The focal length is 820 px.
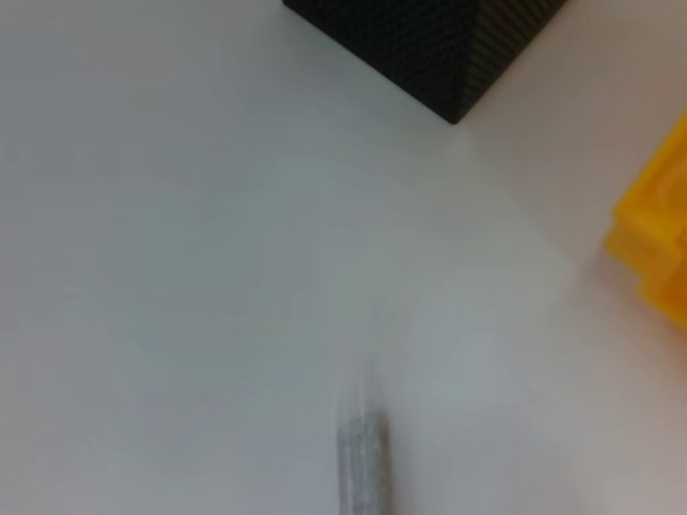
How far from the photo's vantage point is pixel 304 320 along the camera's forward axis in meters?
0.233

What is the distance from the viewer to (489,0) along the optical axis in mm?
196

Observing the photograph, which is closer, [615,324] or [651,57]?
[615,324]

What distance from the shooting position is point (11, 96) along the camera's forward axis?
0.260 meters

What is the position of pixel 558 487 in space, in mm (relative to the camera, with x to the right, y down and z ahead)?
(57, 60, 217)

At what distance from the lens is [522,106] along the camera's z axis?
9.88 inches

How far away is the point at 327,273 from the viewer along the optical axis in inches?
9.34

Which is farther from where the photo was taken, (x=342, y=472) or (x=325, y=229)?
(x=325, y=229)

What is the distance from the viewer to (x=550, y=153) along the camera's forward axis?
0.806 ft

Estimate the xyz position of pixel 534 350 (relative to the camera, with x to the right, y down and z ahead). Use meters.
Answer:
(0.053, 0.026, 0.228)

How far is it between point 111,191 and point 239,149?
0.132ft

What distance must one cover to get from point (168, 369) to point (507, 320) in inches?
3.78

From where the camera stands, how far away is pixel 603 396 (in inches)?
8.79

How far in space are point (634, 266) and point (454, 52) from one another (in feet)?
0.234

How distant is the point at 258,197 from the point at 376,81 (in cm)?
5.2

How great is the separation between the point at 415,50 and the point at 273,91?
0.050 metres

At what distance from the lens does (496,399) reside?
0.736 feet

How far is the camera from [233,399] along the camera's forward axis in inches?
8.95

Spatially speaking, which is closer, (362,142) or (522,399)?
(522,399)

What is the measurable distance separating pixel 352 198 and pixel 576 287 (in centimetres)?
6.9

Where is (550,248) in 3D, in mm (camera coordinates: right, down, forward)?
(60, -3, 237)
